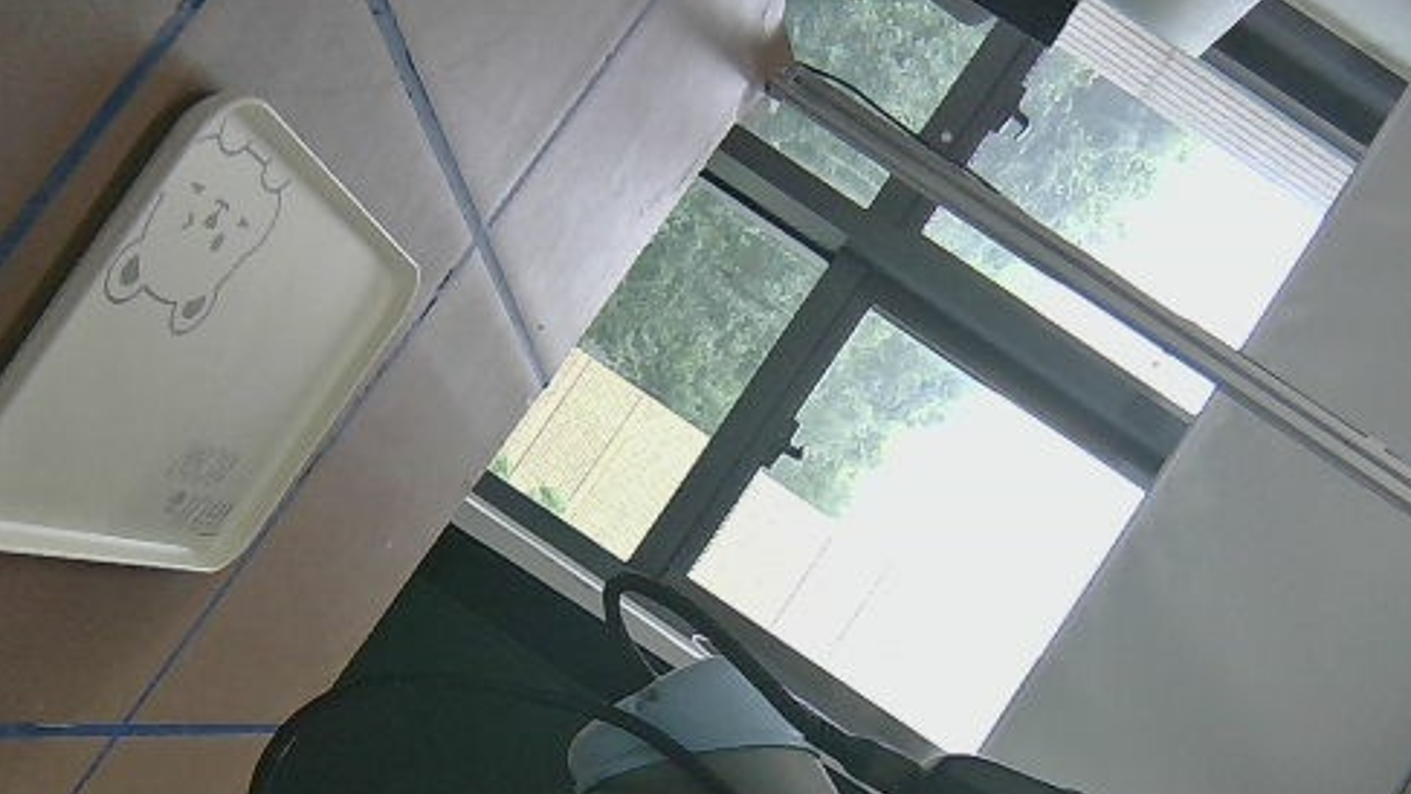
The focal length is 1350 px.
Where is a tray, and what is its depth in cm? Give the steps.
Position in the image: (239, 297)
Edge pixels: (56, 556), (327, 172)
Apparent size = sqrt((327 - 56)^2 + (556 - 172)^2) = 470 px
True size: about 22.4 cm
Distance from the camera = focal length * true size / apparent size = 1350 * 22.4 / 470 = 64.3 cm
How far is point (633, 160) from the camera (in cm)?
111.5
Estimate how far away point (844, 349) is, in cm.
278.3
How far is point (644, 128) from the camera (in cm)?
109.3
